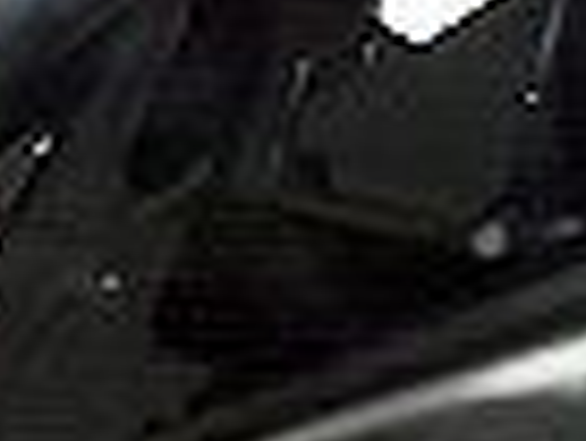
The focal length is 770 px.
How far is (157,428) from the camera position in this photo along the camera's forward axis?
13.8cm

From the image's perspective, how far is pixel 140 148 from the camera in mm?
158

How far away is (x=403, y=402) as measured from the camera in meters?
0.101

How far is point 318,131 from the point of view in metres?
0.129

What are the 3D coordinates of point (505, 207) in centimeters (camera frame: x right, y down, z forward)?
(2.8, -0.2, 10.0)

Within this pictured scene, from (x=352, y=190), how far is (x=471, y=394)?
0.040 m

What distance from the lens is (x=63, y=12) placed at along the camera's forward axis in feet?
0.464

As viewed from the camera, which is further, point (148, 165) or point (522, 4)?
point (148, 165)

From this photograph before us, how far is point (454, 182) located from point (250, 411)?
4.6 cm

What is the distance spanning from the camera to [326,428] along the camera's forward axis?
10.9cm

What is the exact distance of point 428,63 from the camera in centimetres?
10.7

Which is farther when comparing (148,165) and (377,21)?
(148,165)

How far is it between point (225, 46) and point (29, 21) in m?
0.035

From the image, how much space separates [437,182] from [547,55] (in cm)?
2.5

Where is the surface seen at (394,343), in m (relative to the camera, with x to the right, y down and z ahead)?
(0.014, 0.017, 0.106)

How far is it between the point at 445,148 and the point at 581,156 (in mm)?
22

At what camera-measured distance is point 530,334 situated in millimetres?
90

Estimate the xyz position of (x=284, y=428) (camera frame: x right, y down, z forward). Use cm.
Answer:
(-0.1, 3.0, 11.4)

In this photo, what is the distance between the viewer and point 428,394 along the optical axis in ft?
0.323
